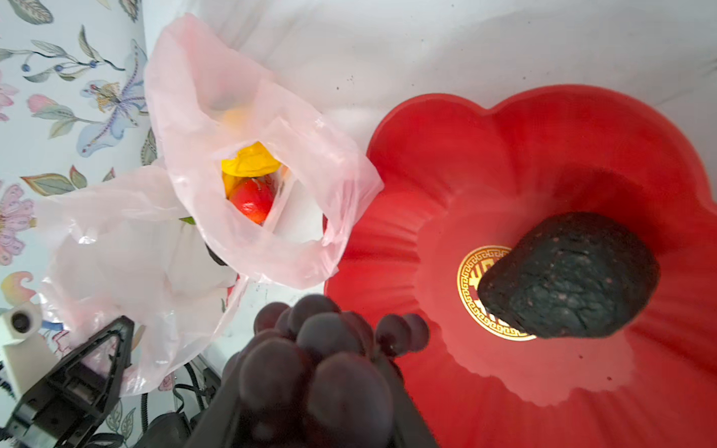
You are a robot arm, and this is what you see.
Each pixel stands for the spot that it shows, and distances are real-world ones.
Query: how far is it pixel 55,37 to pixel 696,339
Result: approx. 84.4 cm
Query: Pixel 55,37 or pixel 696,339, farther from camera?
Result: pixel 55,37
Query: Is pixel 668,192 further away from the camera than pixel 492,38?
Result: nope
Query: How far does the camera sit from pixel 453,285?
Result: approx. 27.3 cm
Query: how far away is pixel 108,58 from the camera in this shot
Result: approx. 57.6 cm
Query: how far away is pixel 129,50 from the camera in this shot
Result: approx. 60.1 cm
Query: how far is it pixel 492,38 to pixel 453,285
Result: approx. 16.2 cm
